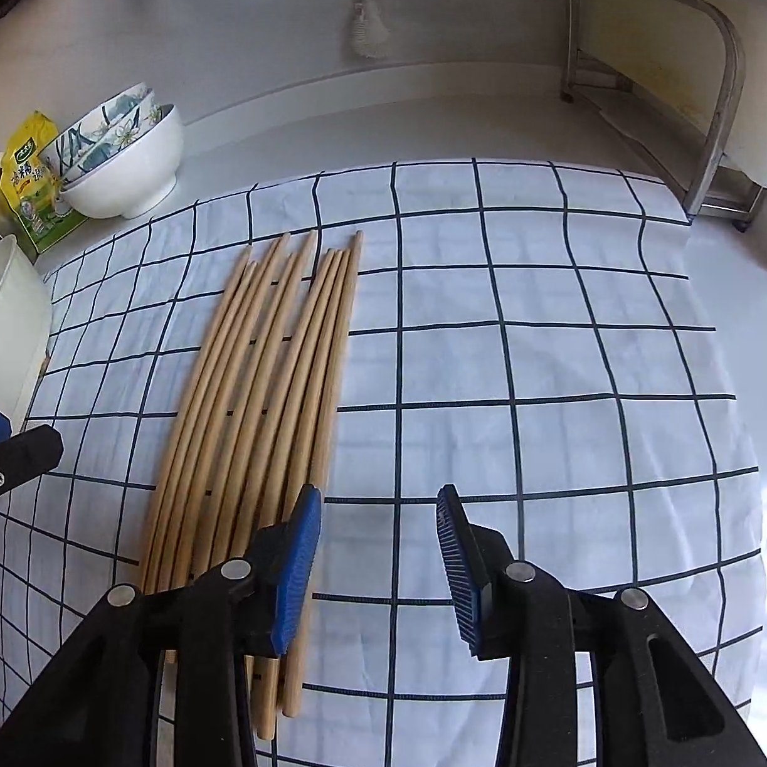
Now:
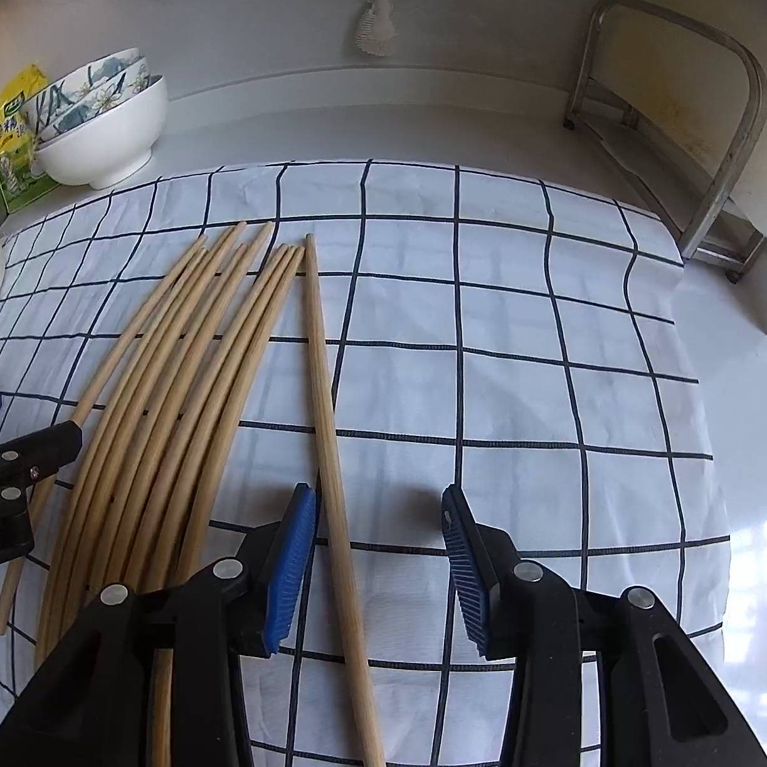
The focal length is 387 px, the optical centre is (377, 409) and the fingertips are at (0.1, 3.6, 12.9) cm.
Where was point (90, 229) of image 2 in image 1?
[135, 257]
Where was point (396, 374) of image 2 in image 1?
[451, 350]
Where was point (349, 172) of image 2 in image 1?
[378, 177]
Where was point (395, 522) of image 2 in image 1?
[466, 476]
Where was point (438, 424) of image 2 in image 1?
[492, 388]
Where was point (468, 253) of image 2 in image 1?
[497, 237]
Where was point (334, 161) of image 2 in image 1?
[362, 168]
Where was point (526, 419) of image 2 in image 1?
[566, 377]
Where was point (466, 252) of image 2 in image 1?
[495, 237]
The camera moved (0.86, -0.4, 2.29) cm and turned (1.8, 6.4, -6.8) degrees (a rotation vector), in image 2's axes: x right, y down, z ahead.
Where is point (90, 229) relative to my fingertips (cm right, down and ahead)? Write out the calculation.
Same point in image 1: (135, 257)
Lens distortion: too large to triangulate
Depth by eye ≈ 19.4 cm
Right of the camera ≈ -20.3 cm
Down from the camera ≈ -12.7 cm
Offset = (right, down, depth) − fingertips = (-20.3, -12.7, 19.4) − (0.1, 3.6, 12.9) = (-20.4, -16.3, 6.5) cm
Between the fingers? no
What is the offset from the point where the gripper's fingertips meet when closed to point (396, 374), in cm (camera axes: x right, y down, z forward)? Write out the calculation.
Same point in image 1: (451, 350)
Lens distortion: too large to triangulate
Depth by eye ≈ 14.7 cm
Right of the camera = (x − centre x) × depth / focal length = (396 − 377) × 14.7 / 387 = 0.7 cm
Down from the camera = (y − centre y) × depth / focal length = (374 − 409) × 14.7 / 387 = -1.3 cm
Offset = (right, down, depth) − fingertips = (0.7, -1.3, 14.7) − (0.1, 3.6, 12.9) = (0.6, -4.9, 1.8) cm
Between the fingers? no
